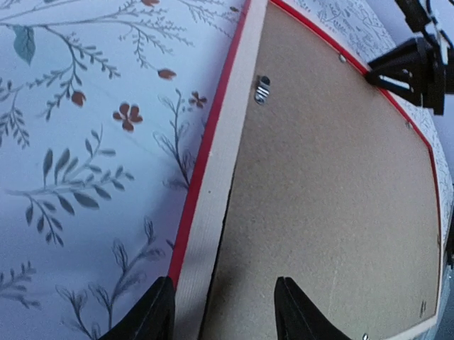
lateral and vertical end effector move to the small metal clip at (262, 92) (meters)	0.026 to the right / 0.064 up
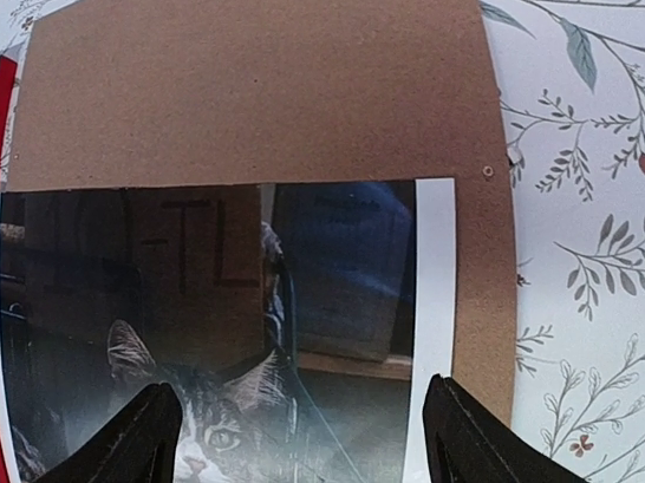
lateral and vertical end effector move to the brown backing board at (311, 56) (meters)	0.008 to the right / 0.070 up
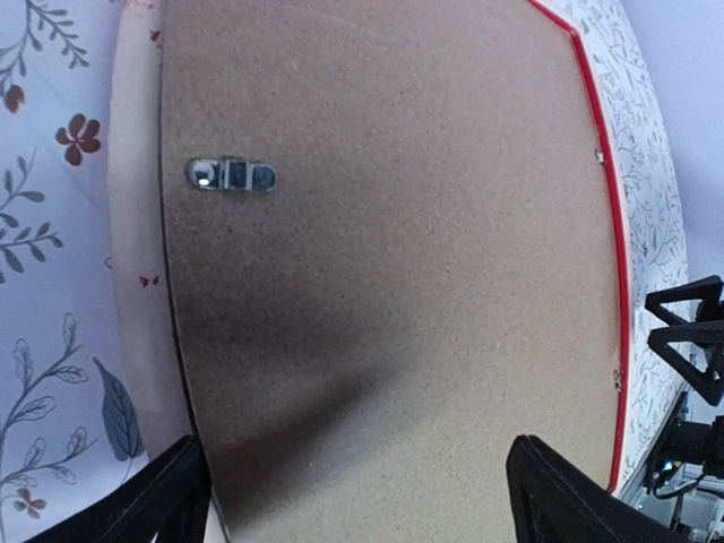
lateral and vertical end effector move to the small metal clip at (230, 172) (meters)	0.043 to the left / 0.063 up
